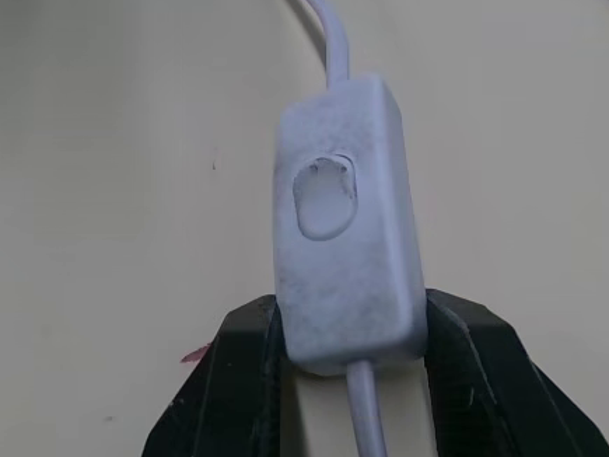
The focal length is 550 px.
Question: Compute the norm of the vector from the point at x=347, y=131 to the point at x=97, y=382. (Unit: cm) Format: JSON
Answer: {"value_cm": 6.5}

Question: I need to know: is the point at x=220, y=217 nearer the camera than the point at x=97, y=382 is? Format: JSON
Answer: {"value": false}

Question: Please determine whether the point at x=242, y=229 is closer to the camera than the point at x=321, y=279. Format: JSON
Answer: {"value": false}

